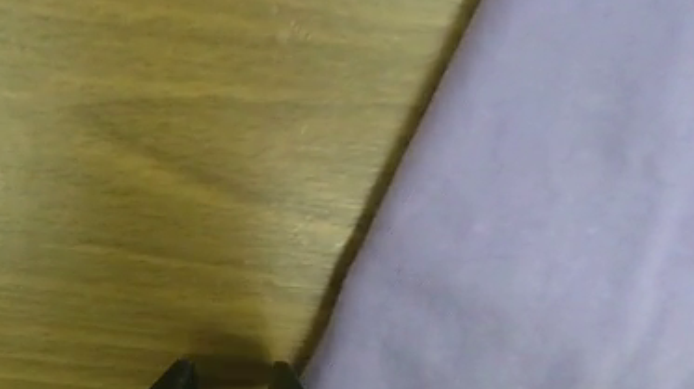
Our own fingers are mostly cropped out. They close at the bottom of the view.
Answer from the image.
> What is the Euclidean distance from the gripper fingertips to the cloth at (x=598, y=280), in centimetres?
8.1
